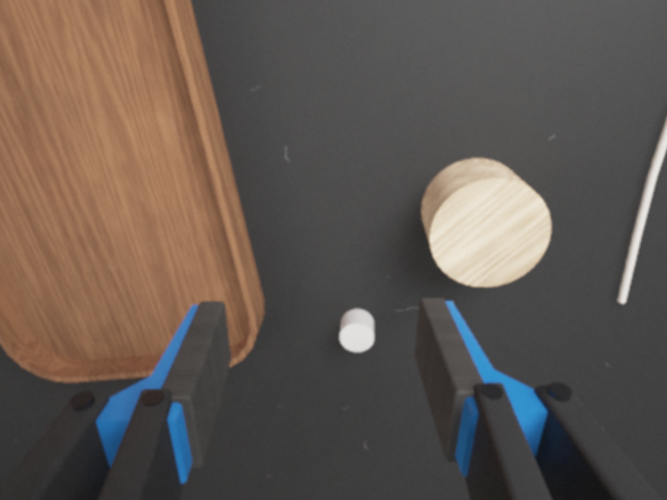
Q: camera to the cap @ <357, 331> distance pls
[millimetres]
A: 211mm
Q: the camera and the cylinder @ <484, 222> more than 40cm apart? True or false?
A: False
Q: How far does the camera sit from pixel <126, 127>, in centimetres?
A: 18.9cm
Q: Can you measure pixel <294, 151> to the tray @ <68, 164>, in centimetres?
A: 10.0cm
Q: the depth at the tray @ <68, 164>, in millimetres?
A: 198mm
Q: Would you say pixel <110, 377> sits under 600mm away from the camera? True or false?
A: True
